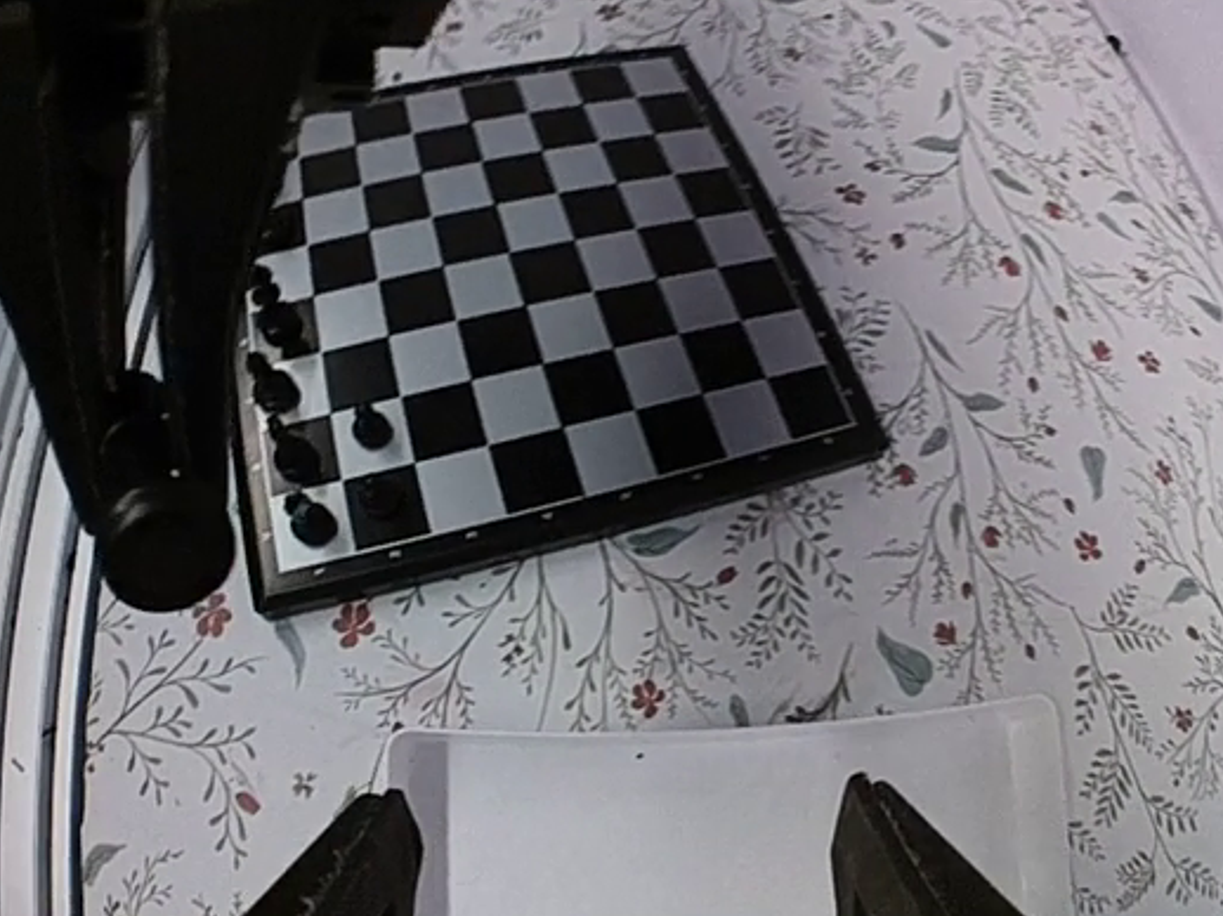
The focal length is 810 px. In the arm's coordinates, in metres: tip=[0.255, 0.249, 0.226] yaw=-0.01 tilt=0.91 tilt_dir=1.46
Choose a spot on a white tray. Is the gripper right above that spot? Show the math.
White tray: pixel (603, 858)
Going straight down, the gripper lands at: (555, 801)
Offset right in the picture ≈ 0.017 m
Offset up in the picture ≈ -0.023 m
Picture right, in the arm's axes = (cos(yaw), sin(yaw)) = (cos(-0.01), sin(-0.01)) = (1.000, -0.010)
Picture up, in the arm's axes = (-sin(yaw), cos(yaw)) = (0.010, 1.000)
Move = offset right × picture right + offset up × picture up = 0.017 × (1.000, -0.010) + (-0.023) × (0.010, 1.000) = (0.017, -0.023) m
New position = tip + move = (0.255, 0.249) + (0.017, -0.023) = (0.272, 0.226) m
Length of the move = √(0.017² + (-0.023)²) = 0.029 m
Lined up (within 0.02 m)? 0.029 ≥ 0.02, so no
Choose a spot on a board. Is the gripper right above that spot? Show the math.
Board: pixel (537, 263)
Going straight down, the gripper lands at: (555, 801)
Offset right in the picture ≈ -0.010 m
Offset up in the picture ≈ 0.238 m
Picture right, in the arm's axes = (cos(yaw), sin(yaw)) = (cos(-0.01), sin(-0.01)) = (1.000, -0.010)
Picture up, in the arm's axes = (-sin(yaw), cos(yaw)) = (0.010, 1.000)
Move = offset right × picture right + offset up × picture up = -0.010 × (1.000, -0.010) + 0.238 × (0.010, 1.000) = (-0.008, 0.238) m
New position = tip + move = (0.255, 0.249) + (-0.008, 0.238) = (0.247, 0.487) m
Length of the move = √((-0.008)² + 0.238²) = 0.238 m
Lined up (within 0.02 m)? 0.238 ≥ 0.02, so no
